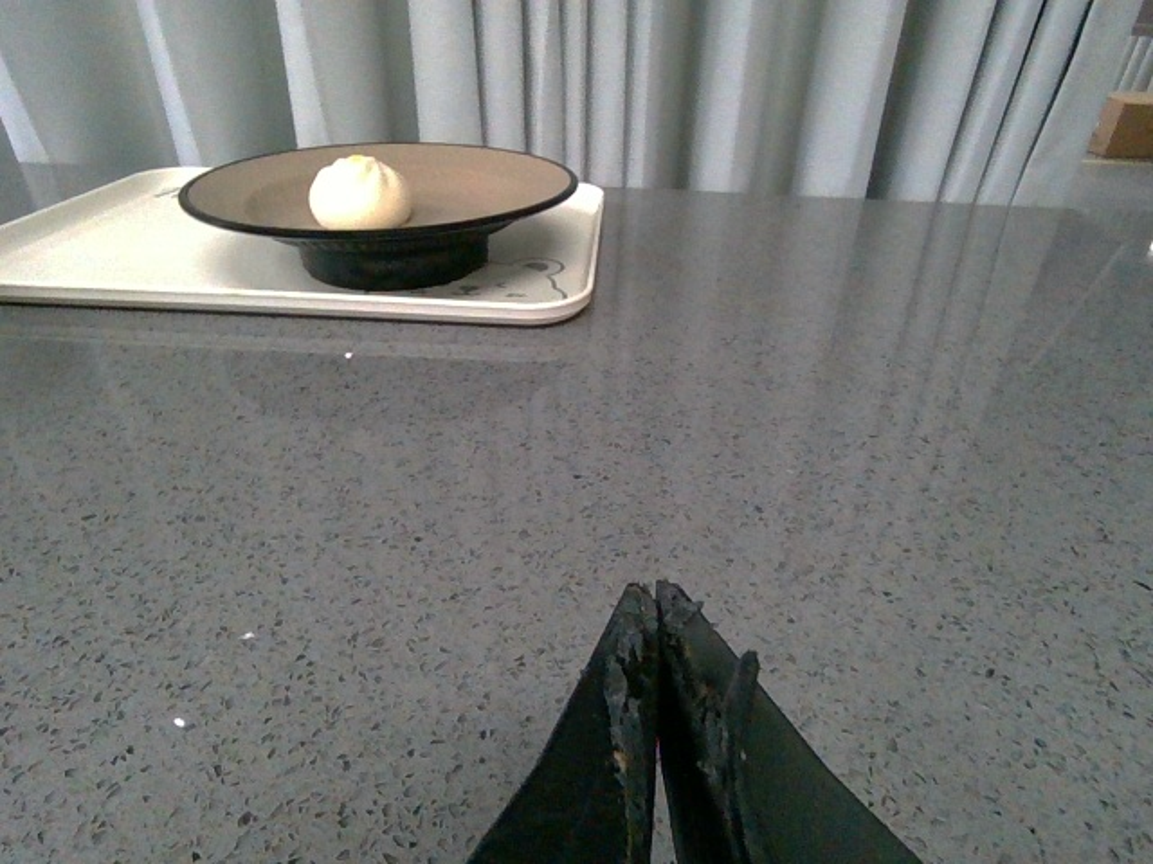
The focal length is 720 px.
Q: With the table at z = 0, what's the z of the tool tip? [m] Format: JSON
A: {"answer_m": 0.08}
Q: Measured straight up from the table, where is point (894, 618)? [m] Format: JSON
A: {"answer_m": 0.00}
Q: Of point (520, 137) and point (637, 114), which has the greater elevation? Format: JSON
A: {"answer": "point (637, 114)"}
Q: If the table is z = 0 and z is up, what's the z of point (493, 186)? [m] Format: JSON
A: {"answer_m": 0.04}
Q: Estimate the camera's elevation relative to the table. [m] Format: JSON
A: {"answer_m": 0.15}
